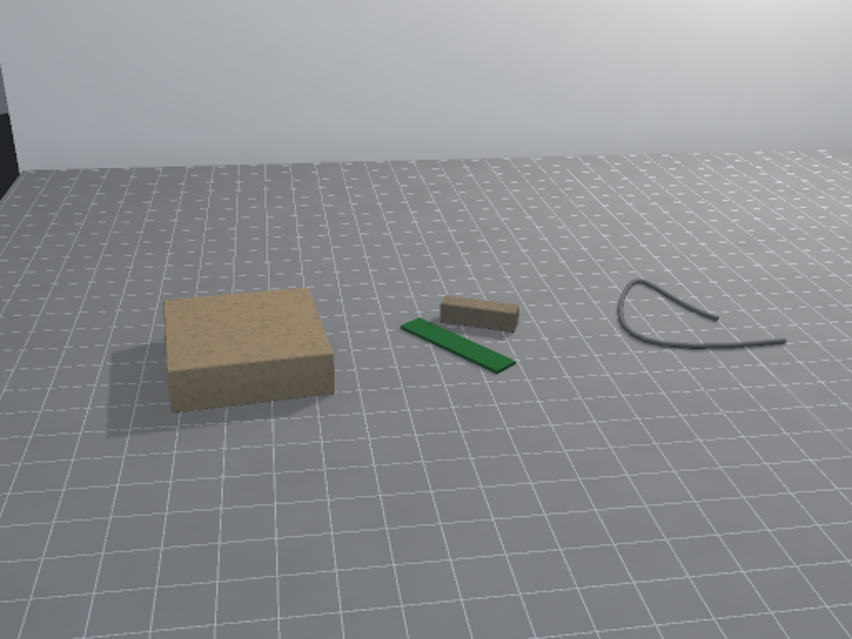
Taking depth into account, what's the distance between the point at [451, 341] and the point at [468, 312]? 1.5 in
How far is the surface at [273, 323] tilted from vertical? 90 deg
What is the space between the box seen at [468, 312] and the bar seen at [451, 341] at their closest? 0.4 in
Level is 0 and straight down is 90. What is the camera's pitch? 26 deg
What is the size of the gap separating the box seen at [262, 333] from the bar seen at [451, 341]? 2.8 in
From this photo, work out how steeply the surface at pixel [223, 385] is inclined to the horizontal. 90 deg
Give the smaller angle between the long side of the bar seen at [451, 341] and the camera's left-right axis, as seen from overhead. 44 deg
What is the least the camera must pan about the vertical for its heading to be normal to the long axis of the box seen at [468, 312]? 15 deg
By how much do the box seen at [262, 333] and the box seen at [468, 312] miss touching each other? 4.2 in
